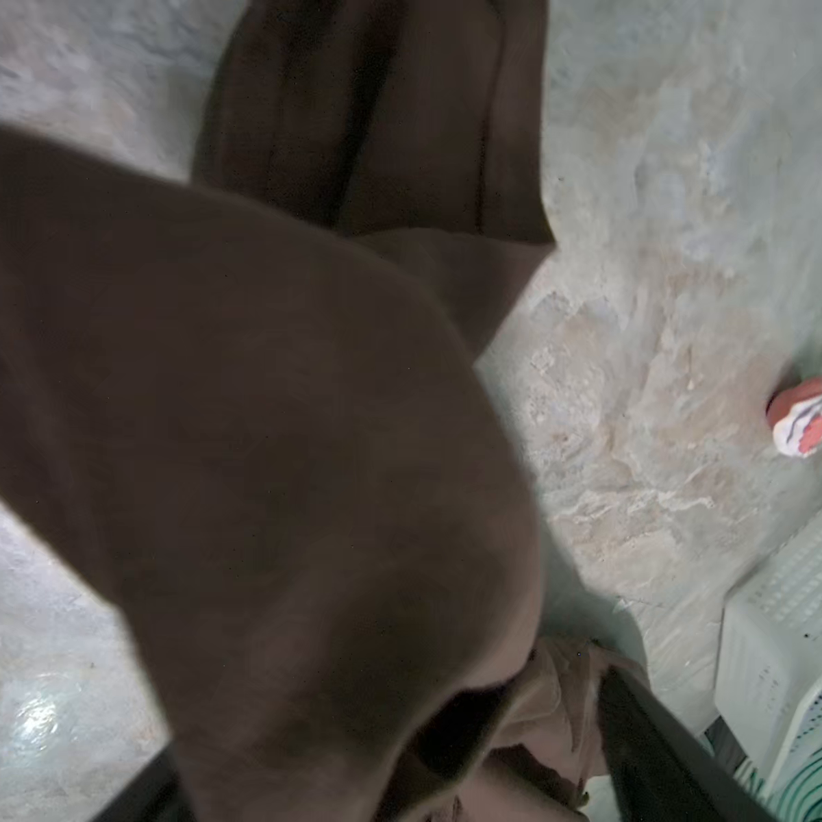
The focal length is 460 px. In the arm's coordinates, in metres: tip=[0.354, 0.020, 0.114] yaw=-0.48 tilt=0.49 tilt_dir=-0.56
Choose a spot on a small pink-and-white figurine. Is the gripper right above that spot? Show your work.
Small pink-and-white figurine: at (808, 406)
Spot straight below the gripper: (295, 436)
Offset right in the image ≈ 0.343 m
Offset up in the image ≈ -0.055 m, after correcting for the viewing angle (in raw pixels, the point is above the landing spot)
Image right, in the arm's axes = (cos(yaw), sin(yaw)) = (cos(-0.48), sin(-0.48)) = (0.887, -0.462)
Image up, in the arm's axes = (-sin(yaw), cos(yaw)) = (0.462, 0.887)
Move = offset right × image right + offset up × image up = 0.343 × (0.887, -0.462) + (-0.055) × (0.462, 0.887) = (0.279, -0.207) m
Target = tip + move = (0.354, 0.020) + (0.279, -0.207) = (0.633, -0.187) m
Distance to move = √(0.279² + (-0.207)²) = 0.347 m
Lined up (within 0.02 m)? 0.347 ≥ 0.02, so no
